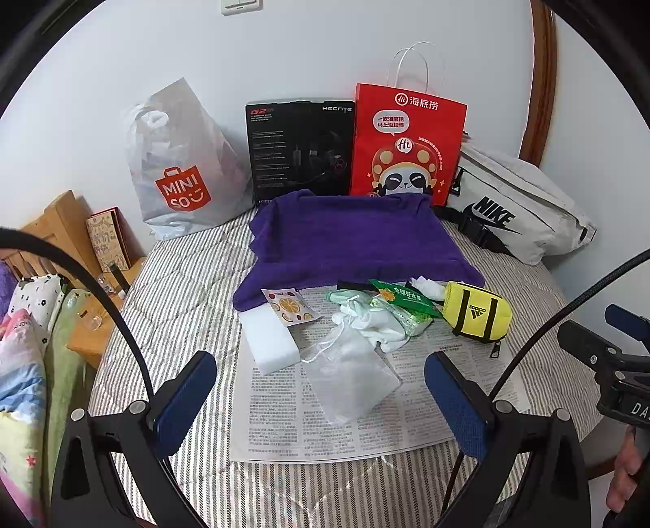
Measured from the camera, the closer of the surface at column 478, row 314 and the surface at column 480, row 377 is the surface at column 480, row 377.
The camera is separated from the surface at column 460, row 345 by 30 centimetres.
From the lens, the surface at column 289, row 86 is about 41 centimetres away.
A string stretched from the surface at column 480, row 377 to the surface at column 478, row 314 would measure 9 centimetres.
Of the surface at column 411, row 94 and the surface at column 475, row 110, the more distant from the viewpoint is the surface at column 475, row 110.
